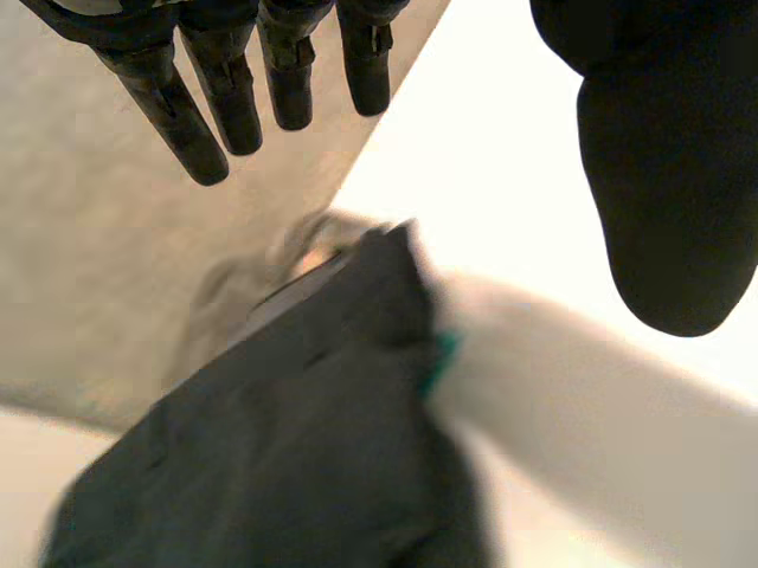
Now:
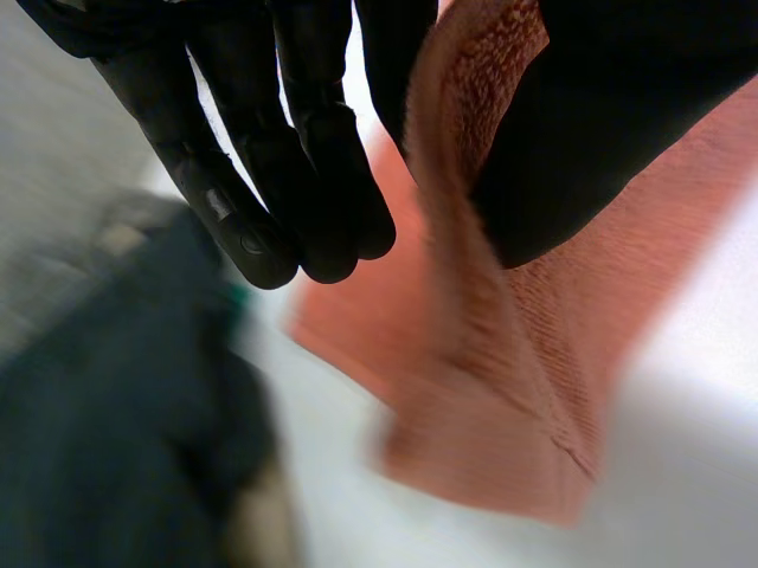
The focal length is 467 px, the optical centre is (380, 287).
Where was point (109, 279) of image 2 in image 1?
[302, 309]
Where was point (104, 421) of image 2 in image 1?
[293, 498]
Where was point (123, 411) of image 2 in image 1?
[316, 488]
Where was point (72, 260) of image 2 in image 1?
[264, 283]
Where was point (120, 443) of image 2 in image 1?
[310, 533]
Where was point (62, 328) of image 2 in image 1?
[250, 359]
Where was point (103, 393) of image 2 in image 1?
[293, 457]
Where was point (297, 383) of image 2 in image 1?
[523, 476]
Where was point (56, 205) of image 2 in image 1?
[248, 223]
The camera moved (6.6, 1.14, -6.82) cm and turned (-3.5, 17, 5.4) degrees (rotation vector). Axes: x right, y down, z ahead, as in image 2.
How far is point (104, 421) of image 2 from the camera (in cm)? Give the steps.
In image 1: (293, 498)
Lens distortion: small
Without the rotation = (293, 498) rotated by (3.5, -17, -5.4) degrees = (163, 498)
Parallax in y = 498 - 421 = 77 px
Pixels from centre = 498 - 287 = 211 px
Depth = (focal length * move down - pixels from centre * move ahead) / parallax = (467 * 1.14 - 211 * (-6.82)) / 77 = (532.38 - (-1439.02)) / 77 = 1971.4 / 77 = 25.6 cm
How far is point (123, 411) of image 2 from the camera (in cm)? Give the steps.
In image 1: (316, 488)
Lens distortion: small
Without the rotation = (316, 488) rotated by (3.5, -17, -5.4) degrees = (188, 482)
Parallax in y = 482 - 411 = 71 px
Pixels from centre = 482 - 287 = 195 px
Depth = (focal length * move down - pixels from centre * move ahead) / parallax = (467 * 1.14 - 195 * (-6.82)) / 71 = (532.38 - (-1329.9)) / 71 = 1862.28 / 71 = 26.2 cm
